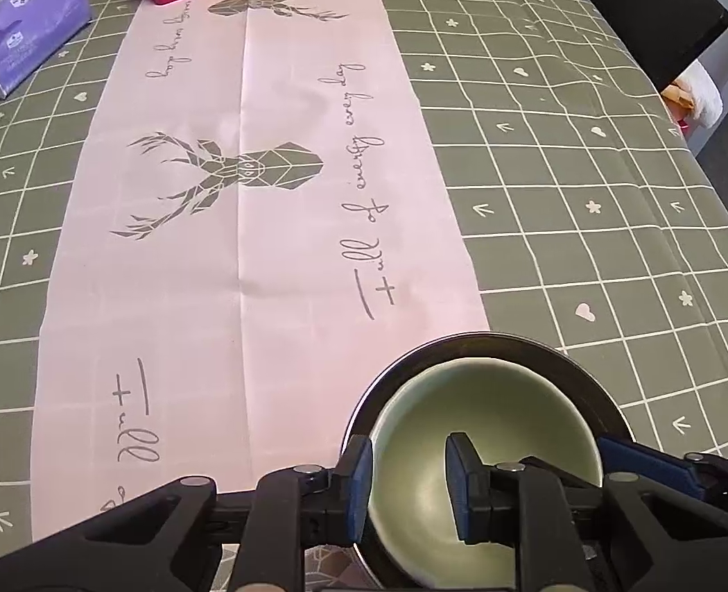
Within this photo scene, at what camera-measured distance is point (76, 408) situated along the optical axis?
273 millimetres

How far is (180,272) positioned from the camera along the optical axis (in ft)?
1.068

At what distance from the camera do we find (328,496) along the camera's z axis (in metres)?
0.100

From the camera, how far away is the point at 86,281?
31.7 cm

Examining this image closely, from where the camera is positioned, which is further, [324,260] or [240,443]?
[324,260]

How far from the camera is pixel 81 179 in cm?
36.3

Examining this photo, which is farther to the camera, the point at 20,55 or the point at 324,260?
the point at 20,55

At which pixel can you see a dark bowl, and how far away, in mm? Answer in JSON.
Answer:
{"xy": [577, 378], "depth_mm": 208}

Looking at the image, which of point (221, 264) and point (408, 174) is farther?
point (408, 174)

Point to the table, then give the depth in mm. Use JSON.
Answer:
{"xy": [550, 137], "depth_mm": 426}

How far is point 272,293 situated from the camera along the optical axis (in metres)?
0.323

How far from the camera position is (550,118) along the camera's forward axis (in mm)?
442

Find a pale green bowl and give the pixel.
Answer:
(484, 446)

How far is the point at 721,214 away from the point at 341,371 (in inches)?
15.34

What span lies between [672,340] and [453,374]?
227mm

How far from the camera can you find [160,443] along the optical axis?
0.268 m

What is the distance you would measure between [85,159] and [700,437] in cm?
51.2

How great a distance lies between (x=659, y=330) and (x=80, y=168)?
467mm

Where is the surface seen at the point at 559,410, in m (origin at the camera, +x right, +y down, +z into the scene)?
(0.081, 0.047, 0.200)

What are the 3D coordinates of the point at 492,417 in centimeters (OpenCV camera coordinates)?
(5.4, 5.1, 21.0)
